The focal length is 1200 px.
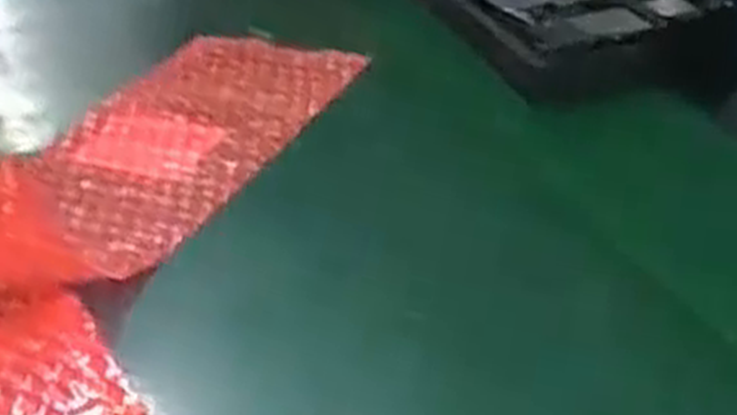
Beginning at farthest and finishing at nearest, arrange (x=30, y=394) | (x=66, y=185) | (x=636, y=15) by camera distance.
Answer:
(x=636, y=15) > (x=66, y=185) > (x=30, y=394)

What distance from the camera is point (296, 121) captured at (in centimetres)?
64.4

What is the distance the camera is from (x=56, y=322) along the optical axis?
493 mm

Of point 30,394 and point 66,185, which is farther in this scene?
point 66,185

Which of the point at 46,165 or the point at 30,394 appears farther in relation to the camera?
the point at 46,165

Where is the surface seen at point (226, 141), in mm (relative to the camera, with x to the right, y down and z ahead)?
(-73, -34, 630)

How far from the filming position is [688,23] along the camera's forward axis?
68.9cm

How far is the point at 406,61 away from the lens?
0.728 meters

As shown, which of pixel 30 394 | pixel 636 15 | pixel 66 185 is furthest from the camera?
pixel 636 15

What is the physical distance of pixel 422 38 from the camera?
733 mm

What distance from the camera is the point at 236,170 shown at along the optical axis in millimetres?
605

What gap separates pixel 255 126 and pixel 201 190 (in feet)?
0.223

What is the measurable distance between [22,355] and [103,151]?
175 millimetres

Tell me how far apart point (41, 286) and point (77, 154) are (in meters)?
0.146

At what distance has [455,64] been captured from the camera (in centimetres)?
69.9

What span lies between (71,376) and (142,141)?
199mm

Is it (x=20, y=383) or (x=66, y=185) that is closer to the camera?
(x=20, y=383)

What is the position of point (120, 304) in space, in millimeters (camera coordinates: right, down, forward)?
(-104, 41, 517)

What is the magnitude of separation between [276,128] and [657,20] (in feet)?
0.777

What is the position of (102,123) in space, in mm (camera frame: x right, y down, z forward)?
(-142, -45, 662)

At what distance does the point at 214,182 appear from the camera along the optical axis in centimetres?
59.4

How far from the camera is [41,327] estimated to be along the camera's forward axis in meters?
0.493

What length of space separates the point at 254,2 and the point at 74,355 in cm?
44.8
